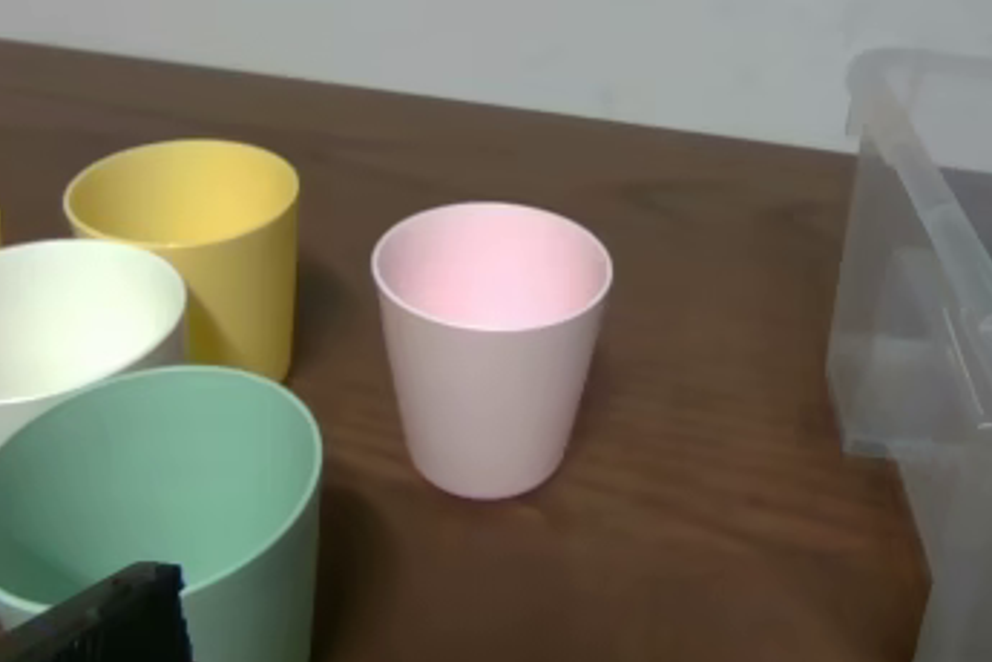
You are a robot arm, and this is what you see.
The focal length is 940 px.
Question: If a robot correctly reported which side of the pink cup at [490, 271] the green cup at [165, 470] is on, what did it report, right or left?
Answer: left

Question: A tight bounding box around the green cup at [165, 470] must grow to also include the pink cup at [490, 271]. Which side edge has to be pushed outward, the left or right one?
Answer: right

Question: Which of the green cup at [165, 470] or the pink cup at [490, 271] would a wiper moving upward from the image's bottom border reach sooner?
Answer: the green cup

